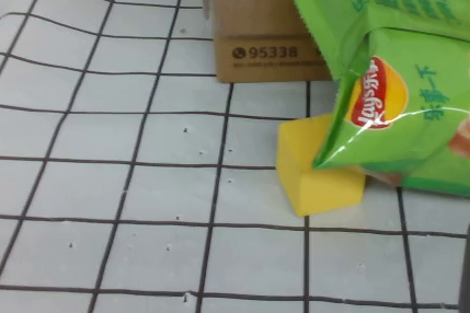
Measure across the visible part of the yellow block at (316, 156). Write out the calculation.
True size ≈ 4.9 cm
Edges: (307, 118), (329, 209)
Size in pixels = √((329 - 307)² + (209 - 118)²) = 94 px
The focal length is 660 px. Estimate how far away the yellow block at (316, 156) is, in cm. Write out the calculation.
Distance from the camera = focal length · true size / size in pixels = 660 · 4.9 / 94 = 34.4 cm
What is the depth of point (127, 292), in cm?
30.9
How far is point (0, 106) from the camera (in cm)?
41.0
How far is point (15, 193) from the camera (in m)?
0.356
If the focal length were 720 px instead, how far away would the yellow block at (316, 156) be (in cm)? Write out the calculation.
Distance from the camera = focal length · true size / size in pixels = 720 · 4.9 / 94 = 37.5 cm
